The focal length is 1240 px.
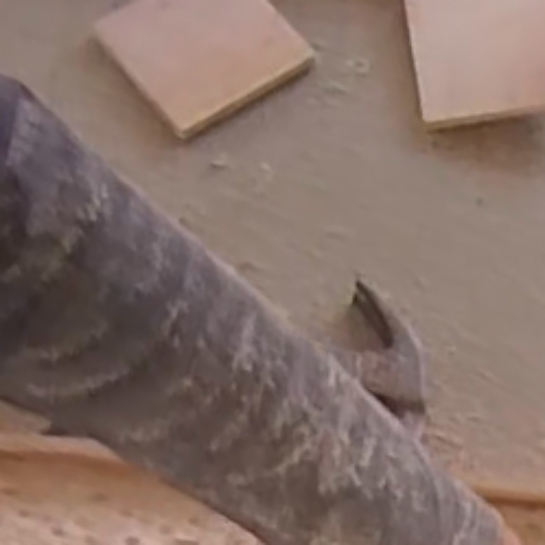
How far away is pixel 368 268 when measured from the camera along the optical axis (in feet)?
2.305

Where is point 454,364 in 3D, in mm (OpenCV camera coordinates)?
(99, 50, 672)

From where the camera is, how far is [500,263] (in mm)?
703

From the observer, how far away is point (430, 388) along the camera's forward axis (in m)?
0.650

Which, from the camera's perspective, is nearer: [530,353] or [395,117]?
[530,353]

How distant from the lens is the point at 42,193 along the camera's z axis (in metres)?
0.392

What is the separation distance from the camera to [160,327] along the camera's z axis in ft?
1.342

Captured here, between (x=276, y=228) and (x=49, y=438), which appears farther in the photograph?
(x=276, y=228)

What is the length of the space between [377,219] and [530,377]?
127mm

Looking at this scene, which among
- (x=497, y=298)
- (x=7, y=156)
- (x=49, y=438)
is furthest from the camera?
(x=497, y=298)

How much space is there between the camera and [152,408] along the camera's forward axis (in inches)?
16.63

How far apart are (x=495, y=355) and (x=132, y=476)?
0.683 ft

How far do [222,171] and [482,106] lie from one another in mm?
159

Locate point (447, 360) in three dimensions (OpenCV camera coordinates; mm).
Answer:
(96, 48, 674)

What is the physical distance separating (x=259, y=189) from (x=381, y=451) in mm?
297

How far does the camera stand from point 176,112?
744mm

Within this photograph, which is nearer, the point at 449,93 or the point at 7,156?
the point at 7,156

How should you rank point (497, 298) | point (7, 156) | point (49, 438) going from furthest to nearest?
point (497, 298), point (49, 438), point (7, 156)

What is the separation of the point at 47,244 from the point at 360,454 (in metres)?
0.137

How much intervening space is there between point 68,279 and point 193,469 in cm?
8.8

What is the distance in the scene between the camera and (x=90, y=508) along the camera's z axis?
2.000 ft

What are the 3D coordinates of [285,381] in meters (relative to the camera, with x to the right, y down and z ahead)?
(0.005, 0.038, 0.429)

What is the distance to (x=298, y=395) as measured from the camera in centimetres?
43.2
